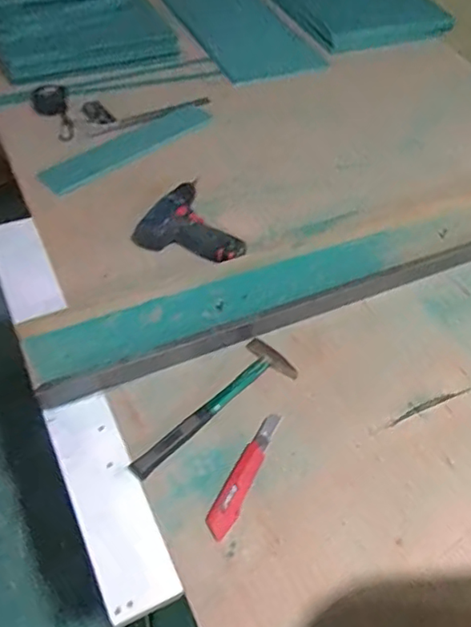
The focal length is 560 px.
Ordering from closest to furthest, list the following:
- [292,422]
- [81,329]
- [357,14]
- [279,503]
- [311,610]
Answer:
[311,610] < [279,503] < [292,422] < [81,329] < [357,14]

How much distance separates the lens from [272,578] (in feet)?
2.145

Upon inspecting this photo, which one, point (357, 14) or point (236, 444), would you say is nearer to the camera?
point (236, 444)

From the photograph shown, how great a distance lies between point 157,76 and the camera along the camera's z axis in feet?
4.754

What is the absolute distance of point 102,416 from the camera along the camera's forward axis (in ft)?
2.611

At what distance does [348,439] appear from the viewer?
0.775 meters

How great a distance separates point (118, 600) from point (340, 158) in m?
0.948

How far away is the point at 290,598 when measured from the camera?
0.637 metres

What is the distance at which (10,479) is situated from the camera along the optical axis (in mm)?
1599

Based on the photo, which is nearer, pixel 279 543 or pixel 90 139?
pixel 279 543

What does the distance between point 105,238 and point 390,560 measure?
0.784 meters

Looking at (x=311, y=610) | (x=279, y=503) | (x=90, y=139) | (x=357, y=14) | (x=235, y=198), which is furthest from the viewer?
(x=357, y=14)

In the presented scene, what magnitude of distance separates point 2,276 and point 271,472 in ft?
2.161

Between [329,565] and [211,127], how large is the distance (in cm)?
95.4

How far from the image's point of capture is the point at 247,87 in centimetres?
138.7

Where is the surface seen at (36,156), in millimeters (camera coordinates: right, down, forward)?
(-408, -322, 1248)

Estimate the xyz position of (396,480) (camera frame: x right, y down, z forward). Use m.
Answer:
(0.221, 0.230, 0.737)

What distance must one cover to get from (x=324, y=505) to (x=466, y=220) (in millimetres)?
644

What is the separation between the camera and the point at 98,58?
1423 millimetres

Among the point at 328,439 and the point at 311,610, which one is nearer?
the point at 311,610

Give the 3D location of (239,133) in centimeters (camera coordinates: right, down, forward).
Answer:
(1.5, -38.2, 124.1)

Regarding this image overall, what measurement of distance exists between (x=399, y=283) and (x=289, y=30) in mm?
890

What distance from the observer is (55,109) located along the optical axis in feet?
4.258
